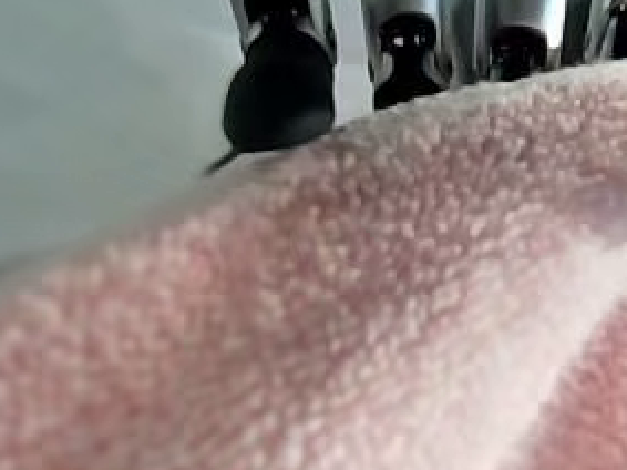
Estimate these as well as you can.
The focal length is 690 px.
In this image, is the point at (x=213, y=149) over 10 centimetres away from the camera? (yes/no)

Yes.

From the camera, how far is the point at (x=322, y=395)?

14.0 centimetres.

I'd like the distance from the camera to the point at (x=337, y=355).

13.9 centimetres.

